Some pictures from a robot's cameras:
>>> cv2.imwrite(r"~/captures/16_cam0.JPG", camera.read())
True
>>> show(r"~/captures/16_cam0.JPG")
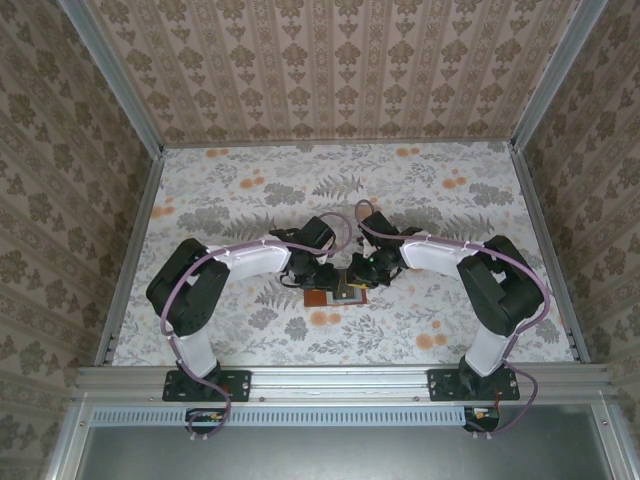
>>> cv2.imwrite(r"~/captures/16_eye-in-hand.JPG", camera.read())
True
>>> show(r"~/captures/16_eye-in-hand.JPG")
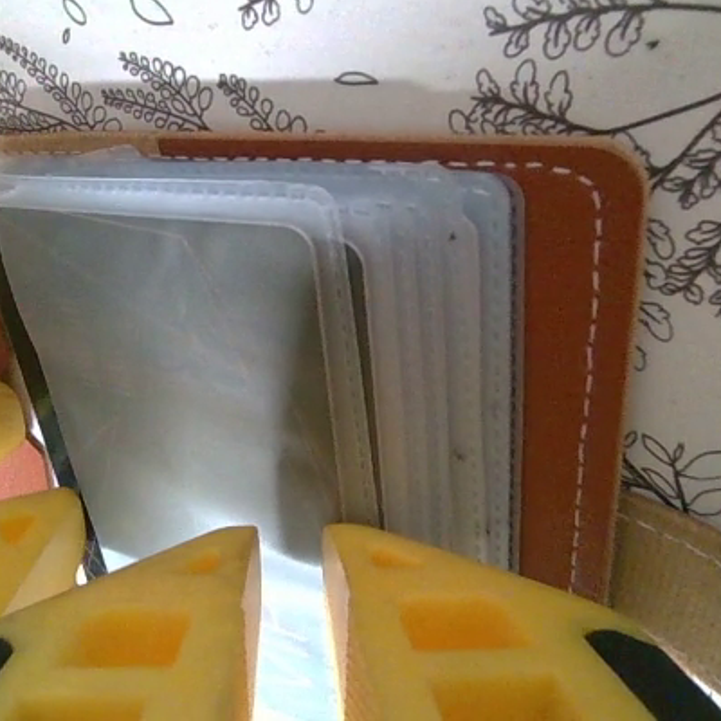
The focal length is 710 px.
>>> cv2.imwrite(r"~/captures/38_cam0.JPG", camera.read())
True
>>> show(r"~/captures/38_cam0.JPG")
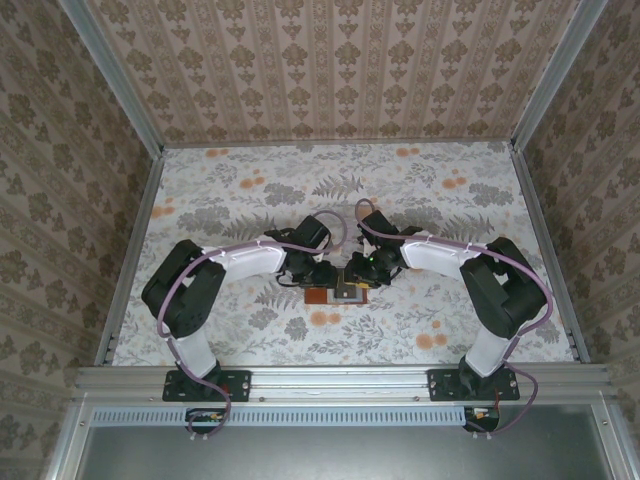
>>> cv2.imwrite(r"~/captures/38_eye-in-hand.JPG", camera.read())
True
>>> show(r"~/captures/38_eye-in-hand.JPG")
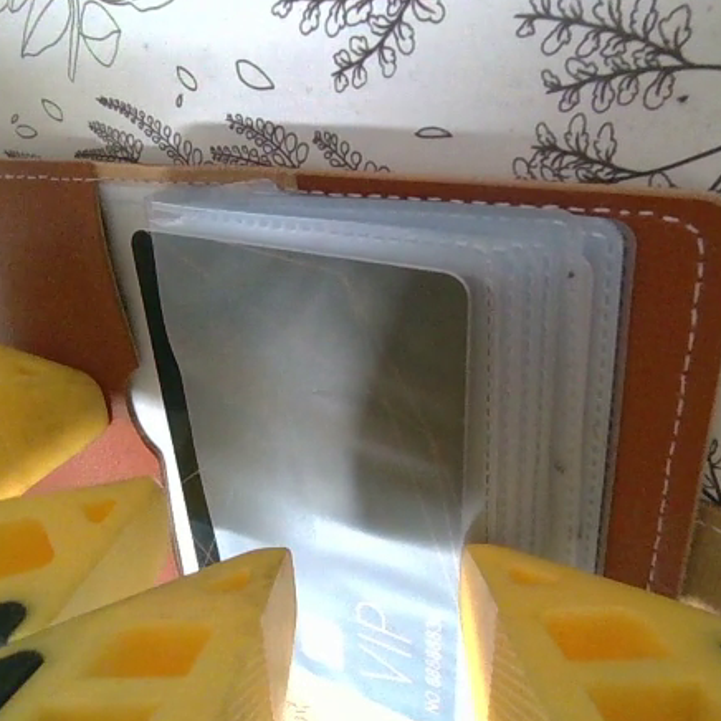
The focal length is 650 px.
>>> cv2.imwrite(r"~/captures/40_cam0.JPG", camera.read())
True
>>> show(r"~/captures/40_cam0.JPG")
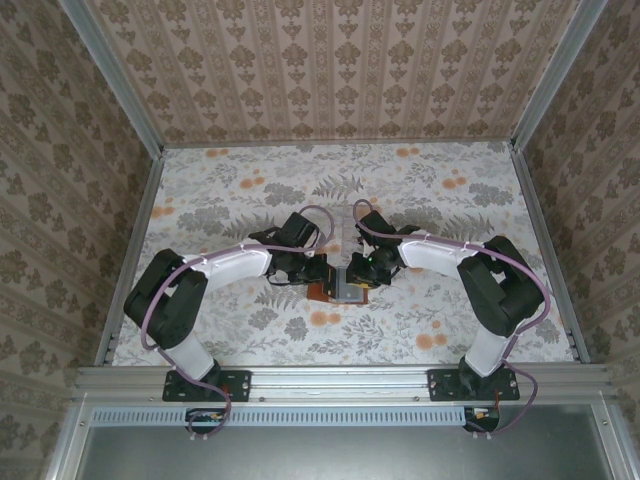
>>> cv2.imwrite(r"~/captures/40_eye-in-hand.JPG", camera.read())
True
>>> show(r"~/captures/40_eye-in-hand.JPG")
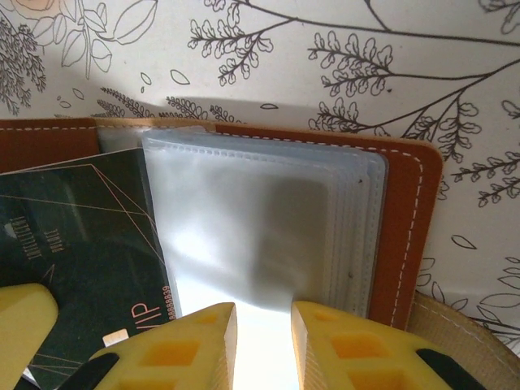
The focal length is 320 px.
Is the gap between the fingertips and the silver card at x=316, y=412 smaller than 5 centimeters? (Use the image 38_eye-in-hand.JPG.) yes
